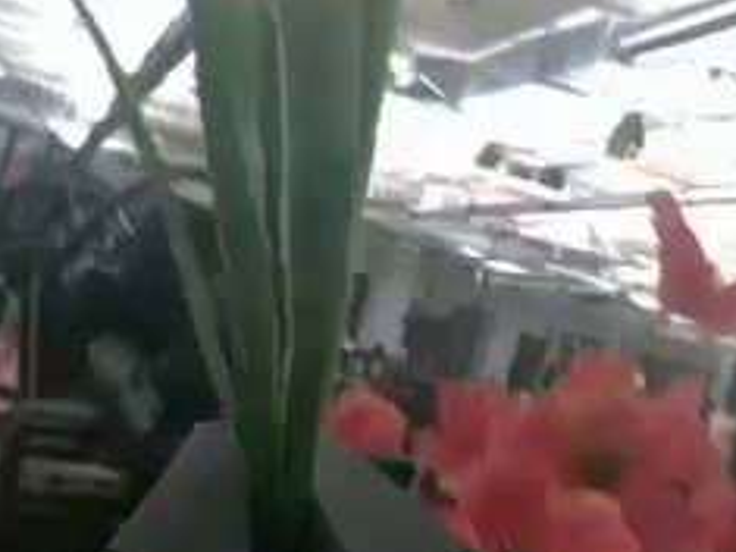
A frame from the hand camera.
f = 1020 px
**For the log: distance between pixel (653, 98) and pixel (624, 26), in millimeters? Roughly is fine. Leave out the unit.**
321

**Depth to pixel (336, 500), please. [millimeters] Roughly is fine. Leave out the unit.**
85

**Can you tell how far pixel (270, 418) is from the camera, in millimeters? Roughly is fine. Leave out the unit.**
93

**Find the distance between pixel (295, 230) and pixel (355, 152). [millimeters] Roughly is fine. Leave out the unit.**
9

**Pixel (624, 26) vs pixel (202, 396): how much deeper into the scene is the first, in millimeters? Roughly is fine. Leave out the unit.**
4045

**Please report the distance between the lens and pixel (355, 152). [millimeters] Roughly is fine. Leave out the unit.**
92

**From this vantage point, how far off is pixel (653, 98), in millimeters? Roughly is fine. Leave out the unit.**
4544

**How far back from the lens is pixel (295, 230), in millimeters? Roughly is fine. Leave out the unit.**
91

